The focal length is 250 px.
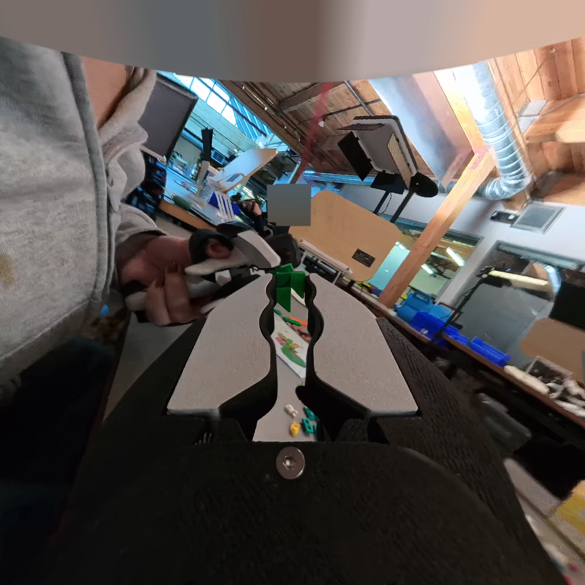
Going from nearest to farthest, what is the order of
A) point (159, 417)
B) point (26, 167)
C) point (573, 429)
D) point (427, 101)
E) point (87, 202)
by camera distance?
point (159, 417) < point (26, 167) < point (87, 202) < point (573, 429) < point (427, 101)

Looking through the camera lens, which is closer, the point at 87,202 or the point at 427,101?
the point at 87,202

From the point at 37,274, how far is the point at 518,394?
199.6 cm

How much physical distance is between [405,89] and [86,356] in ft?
10.234

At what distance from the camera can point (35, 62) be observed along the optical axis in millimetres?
98

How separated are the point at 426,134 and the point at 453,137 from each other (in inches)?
16.44

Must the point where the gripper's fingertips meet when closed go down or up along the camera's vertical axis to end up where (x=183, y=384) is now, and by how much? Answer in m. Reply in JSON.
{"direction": "down", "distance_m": 0.034}

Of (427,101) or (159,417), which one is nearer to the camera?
(159,417)

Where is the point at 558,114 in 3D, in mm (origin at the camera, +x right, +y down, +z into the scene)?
(2628, -1754, 2421)

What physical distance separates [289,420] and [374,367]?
21.1 centimetres

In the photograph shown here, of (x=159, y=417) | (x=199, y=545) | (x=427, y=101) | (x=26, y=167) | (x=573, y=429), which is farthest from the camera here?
(x=427, y=101)

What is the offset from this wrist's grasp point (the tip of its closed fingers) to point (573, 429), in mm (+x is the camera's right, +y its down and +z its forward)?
(1358, 672, 1043)

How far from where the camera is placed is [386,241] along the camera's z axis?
2.677 feet

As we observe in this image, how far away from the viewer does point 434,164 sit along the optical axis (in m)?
2.844

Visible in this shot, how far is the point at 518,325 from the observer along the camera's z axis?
313.3 cm

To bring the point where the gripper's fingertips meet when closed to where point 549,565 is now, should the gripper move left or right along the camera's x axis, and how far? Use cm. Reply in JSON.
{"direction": "right", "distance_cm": 4.3}

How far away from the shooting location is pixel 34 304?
13.1cm

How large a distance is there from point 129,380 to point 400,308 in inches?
98.62

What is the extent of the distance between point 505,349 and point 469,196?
199.0 cm

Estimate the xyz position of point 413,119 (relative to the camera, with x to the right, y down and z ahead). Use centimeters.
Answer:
(122.9, -175.0, 248.5)

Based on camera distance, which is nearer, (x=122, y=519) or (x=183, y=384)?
(x=122, y=519)

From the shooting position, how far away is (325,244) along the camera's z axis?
85.2 cm

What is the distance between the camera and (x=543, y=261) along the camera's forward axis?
11.521 ft

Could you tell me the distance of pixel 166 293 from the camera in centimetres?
20.7

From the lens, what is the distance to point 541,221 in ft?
10.713

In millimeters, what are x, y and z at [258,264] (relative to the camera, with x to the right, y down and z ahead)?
(-24, -20, 173)

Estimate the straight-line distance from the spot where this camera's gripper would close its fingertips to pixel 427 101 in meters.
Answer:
3.277
